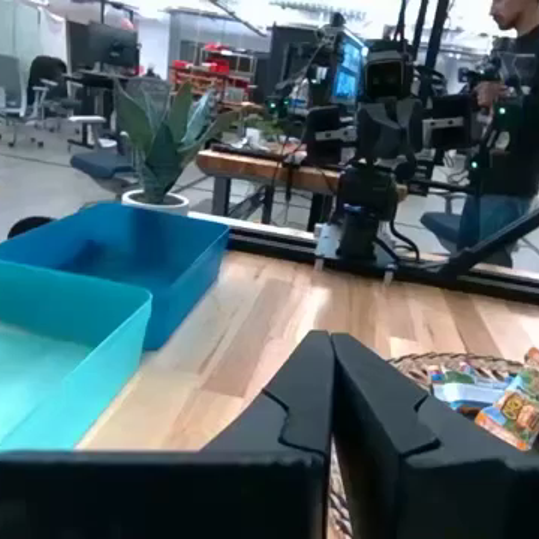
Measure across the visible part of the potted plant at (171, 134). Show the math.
Physical size ≈ 17.3 cm
Endpoints: (160, 210), (178, 90)
Size in pixels = √((178 - 160)² + (210 - 90)²) = 121 px
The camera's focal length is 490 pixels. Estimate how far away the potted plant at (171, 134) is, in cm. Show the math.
Distance from the camera = focal length · physical size / size in pixels = 490 · 17.3 / 121 = 70.1 cm
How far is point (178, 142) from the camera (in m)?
0.68
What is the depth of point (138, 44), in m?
4.14
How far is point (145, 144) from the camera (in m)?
0.67
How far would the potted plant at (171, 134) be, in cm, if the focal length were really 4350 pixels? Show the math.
Distance from the camera = focal length · physical size / size in pixels = 4350 · 17.3 / 121 = 621.9 cm
